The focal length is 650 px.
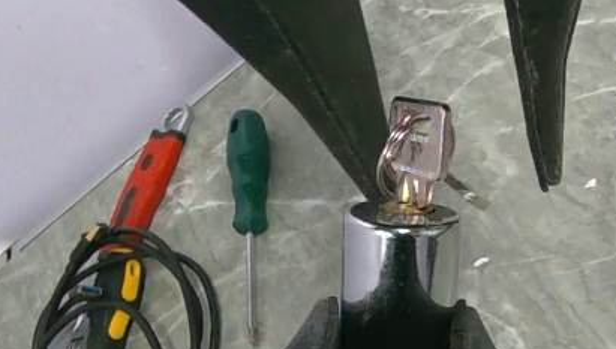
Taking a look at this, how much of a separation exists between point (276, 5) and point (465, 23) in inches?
11.91

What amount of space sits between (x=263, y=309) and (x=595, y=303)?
0.667 feet

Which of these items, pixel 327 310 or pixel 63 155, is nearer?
pixel 327 310

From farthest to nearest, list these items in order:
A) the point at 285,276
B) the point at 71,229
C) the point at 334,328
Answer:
the point at 71,229
the point at 285,276
the point at 334,328

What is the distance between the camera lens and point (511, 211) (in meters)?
0.321

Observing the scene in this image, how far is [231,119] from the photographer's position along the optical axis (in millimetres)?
458

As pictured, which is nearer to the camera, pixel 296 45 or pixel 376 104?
pixel 296 45

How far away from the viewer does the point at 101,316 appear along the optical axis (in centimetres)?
45.8

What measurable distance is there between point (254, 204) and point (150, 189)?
0.112m

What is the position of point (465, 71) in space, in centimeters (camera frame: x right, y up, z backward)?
(9.4, 6.1, -38.2)

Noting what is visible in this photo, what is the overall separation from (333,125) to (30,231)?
568 mm

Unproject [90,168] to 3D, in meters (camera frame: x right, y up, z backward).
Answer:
(-0.193, 0.003, -0.641)

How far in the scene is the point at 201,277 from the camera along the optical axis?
0.435 meters

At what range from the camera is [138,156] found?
56.8 cm

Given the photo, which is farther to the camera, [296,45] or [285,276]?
[285,276]

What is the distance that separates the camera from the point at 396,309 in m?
0.126

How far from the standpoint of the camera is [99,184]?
58.0 cm

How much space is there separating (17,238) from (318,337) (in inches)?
24.82

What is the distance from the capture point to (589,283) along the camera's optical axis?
0.277m

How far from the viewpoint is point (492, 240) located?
320 millimetres

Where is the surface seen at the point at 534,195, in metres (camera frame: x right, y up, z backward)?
(0.115, -0.010, -0.317)

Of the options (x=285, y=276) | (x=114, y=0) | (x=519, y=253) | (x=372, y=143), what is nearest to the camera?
(x=372, y=143)

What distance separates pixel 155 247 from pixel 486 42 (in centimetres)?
25.1
